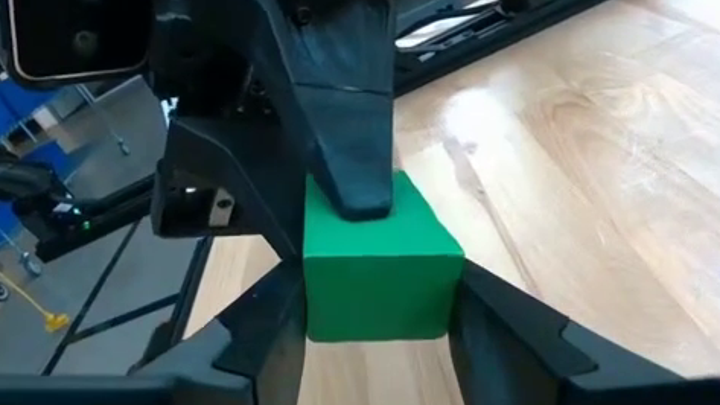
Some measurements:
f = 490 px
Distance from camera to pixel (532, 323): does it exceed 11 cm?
no
